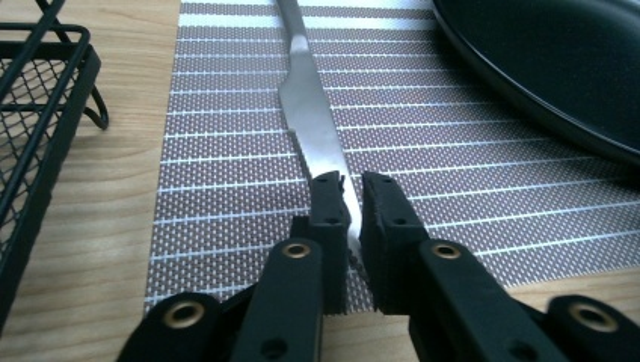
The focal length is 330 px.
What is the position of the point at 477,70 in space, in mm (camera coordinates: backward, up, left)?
(-145, 50, -70)

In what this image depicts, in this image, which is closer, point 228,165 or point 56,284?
point 56,284

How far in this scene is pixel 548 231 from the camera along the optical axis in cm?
12.9

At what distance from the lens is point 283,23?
0.183 meters

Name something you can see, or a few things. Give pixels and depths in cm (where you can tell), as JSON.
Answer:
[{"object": "mat", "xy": [455, 151], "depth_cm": 14.6}, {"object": "basket", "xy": [36, 113]}]

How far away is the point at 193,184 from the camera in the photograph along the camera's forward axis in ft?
0.399

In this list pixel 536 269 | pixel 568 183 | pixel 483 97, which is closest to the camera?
pixel 536 269

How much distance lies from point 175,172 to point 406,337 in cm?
9.9

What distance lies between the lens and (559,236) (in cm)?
12.9

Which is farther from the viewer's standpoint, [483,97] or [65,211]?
[483,97]

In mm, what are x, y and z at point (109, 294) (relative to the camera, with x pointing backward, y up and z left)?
(-99, -34, 64)

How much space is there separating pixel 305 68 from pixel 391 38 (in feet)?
0.197

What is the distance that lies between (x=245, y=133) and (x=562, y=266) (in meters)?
0.134

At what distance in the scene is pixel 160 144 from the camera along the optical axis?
13.0 centimetres

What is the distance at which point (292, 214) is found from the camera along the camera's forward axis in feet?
0.393

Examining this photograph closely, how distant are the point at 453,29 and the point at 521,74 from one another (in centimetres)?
5.1

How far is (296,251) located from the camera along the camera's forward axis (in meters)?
0.073

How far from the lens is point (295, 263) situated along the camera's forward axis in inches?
2.66
